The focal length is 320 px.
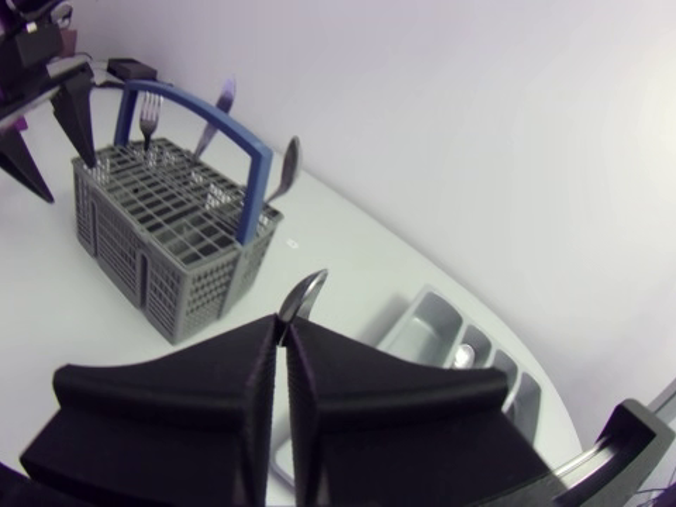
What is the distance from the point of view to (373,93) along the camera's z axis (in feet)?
2.095

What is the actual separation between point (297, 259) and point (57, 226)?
36.9 centimetres

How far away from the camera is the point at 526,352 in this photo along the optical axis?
585 millimetres

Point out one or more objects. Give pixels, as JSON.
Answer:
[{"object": "spoon", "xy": [304, 295]}]

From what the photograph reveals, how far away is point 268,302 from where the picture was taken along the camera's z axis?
1.324 feet

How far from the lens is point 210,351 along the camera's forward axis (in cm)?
6.1

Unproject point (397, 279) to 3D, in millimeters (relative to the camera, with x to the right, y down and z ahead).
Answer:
(110, 48, 578)

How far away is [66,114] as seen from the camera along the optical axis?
0.627 ft

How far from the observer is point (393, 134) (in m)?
0.654

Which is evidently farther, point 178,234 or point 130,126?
point 130,126

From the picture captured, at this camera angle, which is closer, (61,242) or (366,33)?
(61,242)

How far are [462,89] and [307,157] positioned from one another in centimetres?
41.1

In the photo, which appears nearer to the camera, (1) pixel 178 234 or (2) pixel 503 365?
(1) pixel 178 234

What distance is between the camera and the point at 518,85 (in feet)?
1.601

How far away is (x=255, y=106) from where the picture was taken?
2.595ft

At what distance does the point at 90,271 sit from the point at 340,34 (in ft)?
2.253

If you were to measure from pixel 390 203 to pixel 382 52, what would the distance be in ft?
1.113

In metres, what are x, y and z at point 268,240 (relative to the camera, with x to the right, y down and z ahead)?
(-0.076, -0.014, 0.343)
